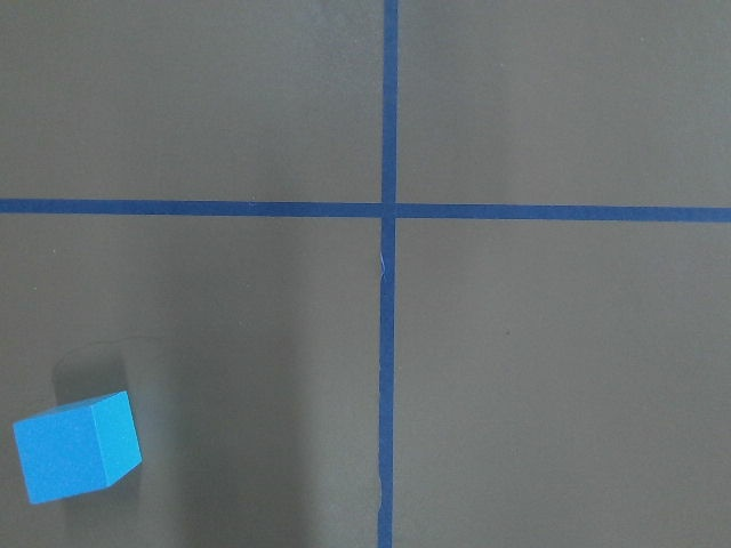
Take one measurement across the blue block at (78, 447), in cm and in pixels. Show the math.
True size ≈ 5.2 cm
Opposite edges: (68, 405), (89, 491)
Size in the image = √((89 − 68)² + (491 − 405)²) = 89 px
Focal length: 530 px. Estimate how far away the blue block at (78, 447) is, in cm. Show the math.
Distance = focal length × true size ÷ size in the image = 530 × 5.2 ÷ 89 = 31.0 cm
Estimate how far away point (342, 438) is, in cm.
35.7
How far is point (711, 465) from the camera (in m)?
0.360
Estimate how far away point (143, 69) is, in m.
0.357
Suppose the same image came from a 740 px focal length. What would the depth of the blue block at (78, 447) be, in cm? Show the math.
Distance = focal length × true size ÷ size in the image = 740 × 5.2 ÷ 89 = 43.2 cm
